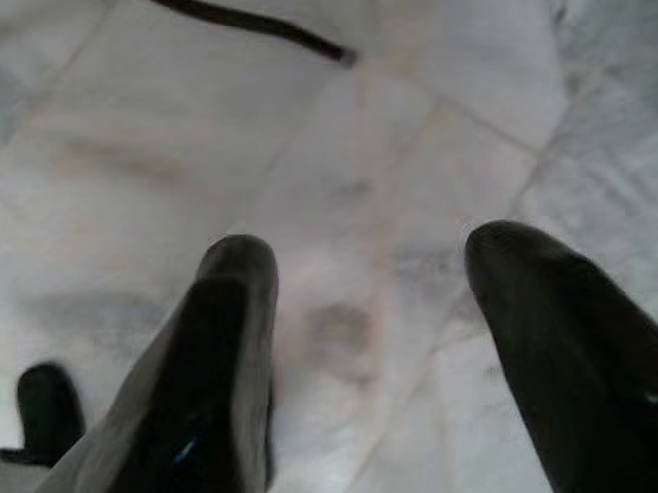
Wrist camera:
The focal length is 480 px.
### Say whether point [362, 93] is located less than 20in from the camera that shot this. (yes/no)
No.

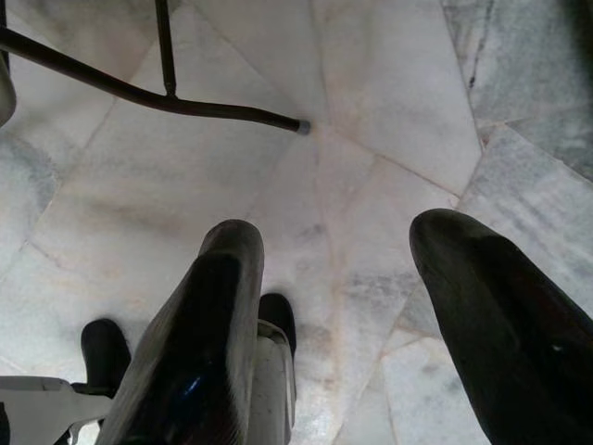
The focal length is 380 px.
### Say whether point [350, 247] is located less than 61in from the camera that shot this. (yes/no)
Yes.

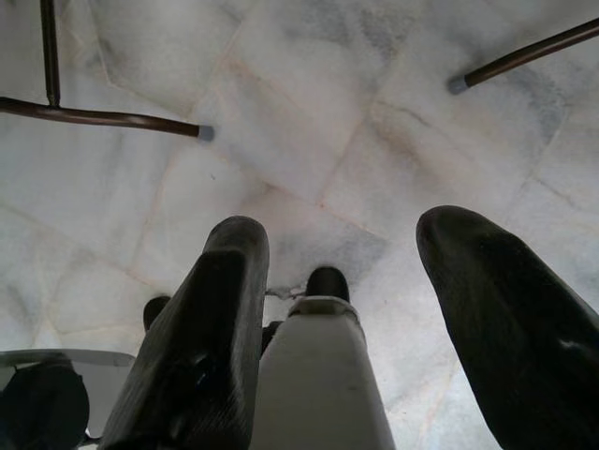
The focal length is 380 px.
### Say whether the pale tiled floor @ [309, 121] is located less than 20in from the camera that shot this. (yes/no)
No.

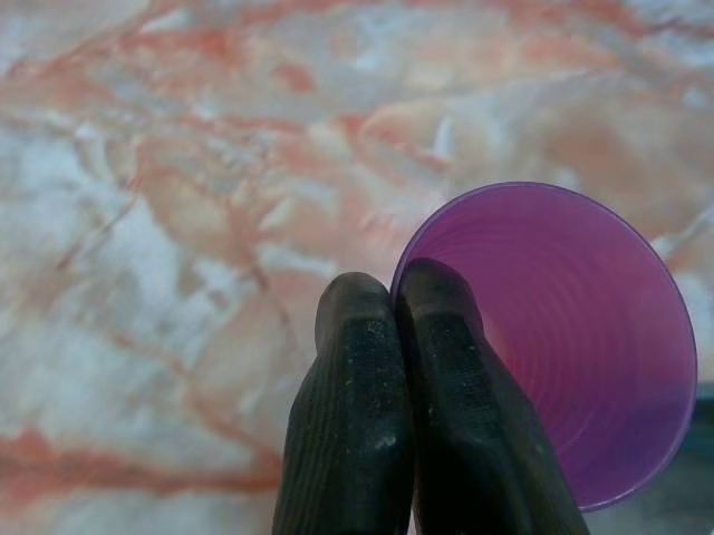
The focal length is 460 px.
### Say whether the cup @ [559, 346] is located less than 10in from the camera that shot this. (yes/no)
Yes.

